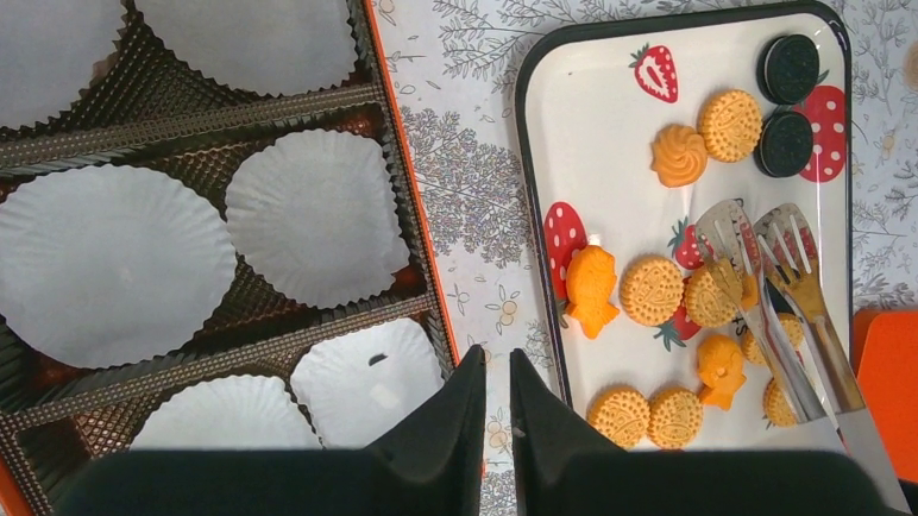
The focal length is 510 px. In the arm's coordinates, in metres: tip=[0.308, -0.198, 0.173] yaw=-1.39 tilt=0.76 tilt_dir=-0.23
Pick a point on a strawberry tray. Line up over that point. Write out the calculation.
Strawberry tray: pixel (617, 77)
Going straight down, the gripper lands at: (408, 277)
Gap right in the picture ~ 0.141 m
Gap up in the picture ~ 0.120 m
Picture right, in the arm's axes = (cos(yaw), sin(yaw)) = (cos(-1.39), sin(-1.39)) = (0.180, -0.984)
Picture up, in the arm's axes = (-sin(yaw), cos(yaw)) = (0.984, 0.180)
Move = gap right * picture right + gap up * picture up = 0.141 * (0.180, -0.984) + 0.120 * (0.984, 0.180) = (0.143, -0.117) m
Goal = tip + move = (0.308, -0.198) + (0.143, -0.117) = (0.451, -0.315) m
Distance to move = sqrt(0.143**2 + (-0.117)**2) = 0.185 m
Lined up before the move (within 0.02 m)? 0.185 >= 0.02, so no
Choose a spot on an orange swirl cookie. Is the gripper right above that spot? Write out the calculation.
Orange swirl cookie: pixel (677, 148)
Going straight down, the gripper lands at: (408, 277)
Gap right in the picture ~ 0.182 m
Gap up in the picture ~ 0.077 m
Picture right, in the arm's axes = (cos(yaw), sin(yaw)) = (cos(-1.39), sin(-1.39)) = (0.180, -0.984)
Picture up, in the arm's axes = (-sin(yaw), cos(yaw)) = (0.984, 0.180)
Move = gap right * picture right + gap up * picture up = 0.182 * (0.180, -0.984) + 0.077 * (0.984, 0.180) = (0.109, -0.165) m
Goal = tip + move = (0.308, -0.198) + (0.109, -0.165) = (0.417, -0.363) m
Distance to move = sqrt(0.109**2 + (-0.165)**2) = 0.198 m
Lined up (within 0.02 m)? 0.198 >= 0.02, so no
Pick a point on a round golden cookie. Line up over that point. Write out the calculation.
Round golden cookie: pixel (729, 115)
Going straight down, the gripper lands at: (408, 277)
Gap right in the picture ~ 0.223 m
Gap up in the picture ~ 0.100 m
Picture right, in the arm's axes = (cos(yaw), sin(yaw)) = (cos(-1.39), sin(-1.39)) = (0.180, -0.984)
Picture up, in the arm's axes = (-sin(yaw), cos(yaw)) = (0.984, 0.180)
Move = gap right * picture right + gap up * picture up = 0.223 * (0.180, -0.984) + 0.100 * (0.984, 0.180) = (0.139, -0.201) m
Goal = tip + move = (0.308, -0.198) + (0.139, -0.201) = (0.447, -0.399) m
Distance to move = sqrt(0.139**2 + (-0.201)**2) = 0.244 m
Lined up before the move (within 0.02 m)? 0.244 >= 0.02, so no
